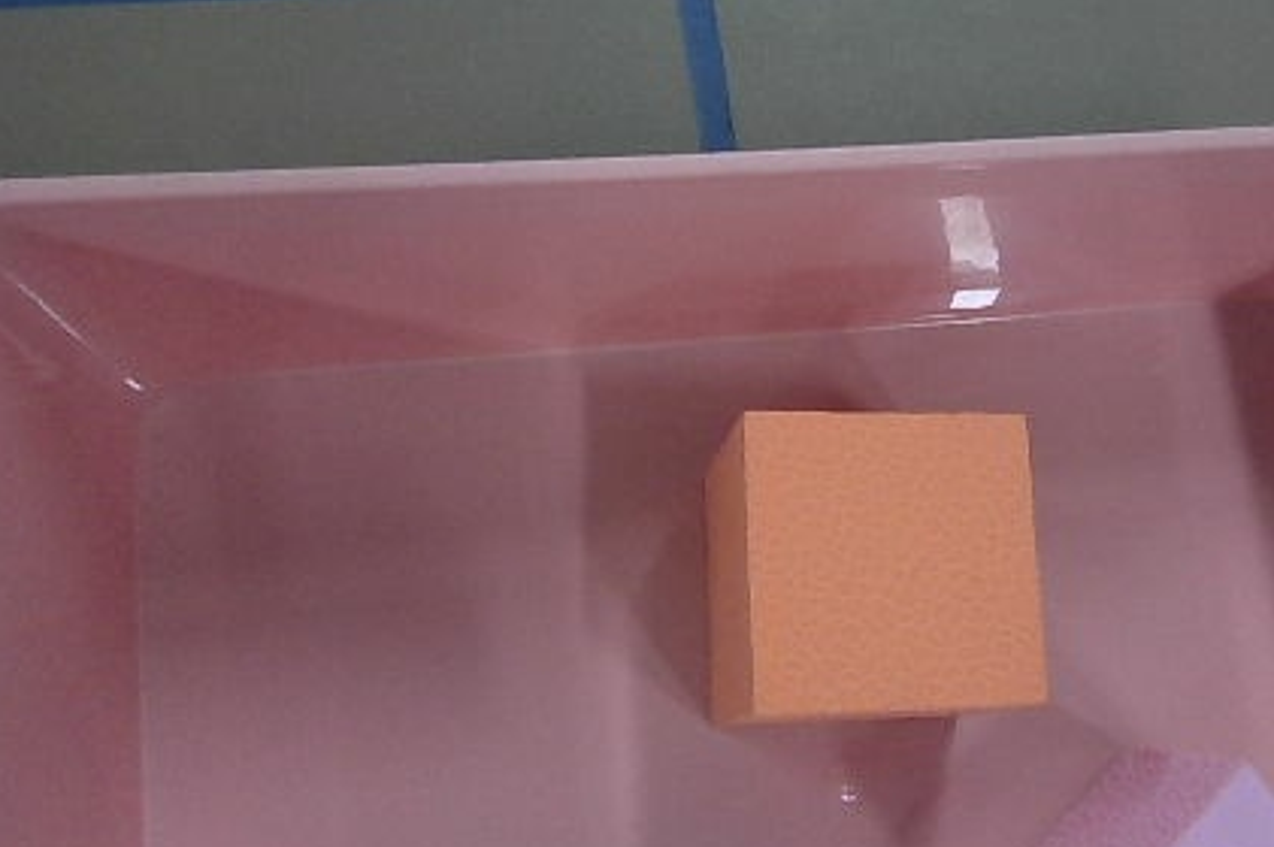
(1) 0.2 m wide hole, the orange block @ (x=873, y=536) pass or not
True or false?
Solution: True
